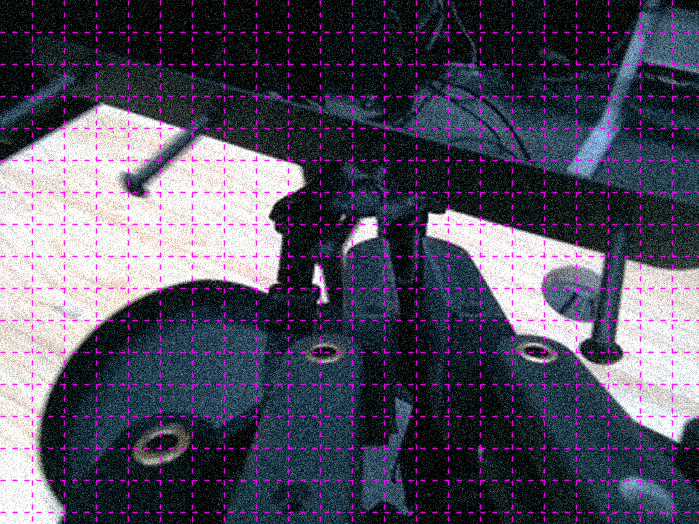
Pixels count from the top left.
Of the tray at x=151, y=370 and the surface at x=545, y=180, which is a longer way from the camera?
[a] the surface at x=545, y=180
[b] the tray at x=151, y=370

b

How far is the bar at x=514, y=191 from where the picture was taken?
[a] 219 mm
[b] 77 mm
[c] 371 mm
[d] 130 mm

d

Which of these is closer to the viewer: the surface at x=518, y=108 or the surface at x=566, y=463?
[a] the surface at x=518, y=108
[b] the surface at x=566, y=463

b

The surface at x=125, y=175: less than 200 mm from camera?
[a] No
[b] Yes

b

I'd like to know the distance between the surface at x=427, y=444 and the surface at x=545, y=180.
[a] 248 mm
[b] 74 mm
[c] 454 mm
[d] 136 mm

b

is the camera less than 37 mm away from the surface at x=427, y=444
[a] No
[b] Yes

a

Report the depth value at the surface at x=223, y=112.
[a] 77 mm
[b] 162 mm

b

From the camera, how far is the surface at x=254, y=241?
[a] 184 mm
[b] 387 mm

b

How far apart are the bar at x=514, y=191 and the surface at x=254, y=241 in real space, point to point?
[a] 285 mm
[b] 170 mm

a

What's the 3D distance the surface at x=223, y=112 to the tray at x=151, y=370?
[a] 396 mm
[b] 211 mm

b

